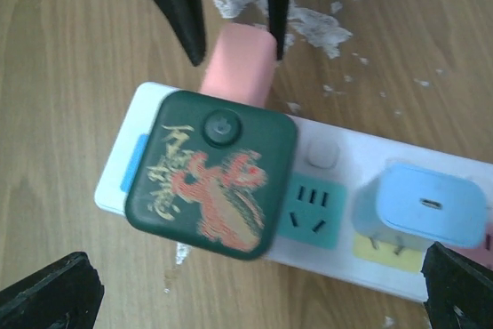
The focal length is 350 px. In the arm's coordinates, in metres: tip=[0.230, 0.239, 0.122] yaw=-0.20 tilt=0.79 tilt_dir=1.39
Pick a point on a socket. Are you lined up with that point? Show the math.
Socket: pixel (314, 202)
Where the gripper would land, going straight down: (266, 269)
Offset right in the picture ≈ 0.026 m
Offset up in the picture ≈ 0.033 m
Picture right, in the arm's axes = (cos(yaw), sin(yaw)) = (cos(-0.20), sin(-0.20)) = (0.980, -0.199)
Picture up, in the arm's axes = (-sin(yaw), cos(yaw)) = (0.199, 0.980)
Move = offset right × picture right + offset up × picture up = 0.026 × (0.980, -0.199) + 0.033 × (0.199, 0.980) = (0.032, 0.027) m
Goal = tip + move = (0.230, 0.239) + (0.032, 0.027) = (0.262, 0.266) m
Length of the move = √(0.032² + 0.027²) = 0.042 m
Lined up (within 0.02 m)? 0.042 ≥ 0.02, so no
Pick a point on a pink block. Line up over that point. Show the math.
Pink block: pixel (239, 76)
Where the gripper would land, going straight down: (266, 269)
Offset right in the picture ≈ -0.009 m
Offset up in the picture ≈ 0.082 m
Picture right, in the arm's axes = (cos(yaw), sin(yaw)) = (cos(-0.20), sin(-0.20)) = (0.980, -0.199)
Picture up, in the arm's axes = (-sin(yaw), cos(yaw)) = (0.199, 0.980)
Move = offset right × picture right + offset up × picture up = -0.009 × (0.980, -0.199) + 0.082 × (0.199, 0.980) = (0.007, 0.082) m
Goal = tip + move = (0.230, 0.239) + (0.007, 0.082) = (0.237, 0.321) m
Length of the move = √(0.007² + 0.082²) = 0.082 m
Lined up before the move (within 0.02 m)? 0.082 ≥ 0.02, so no
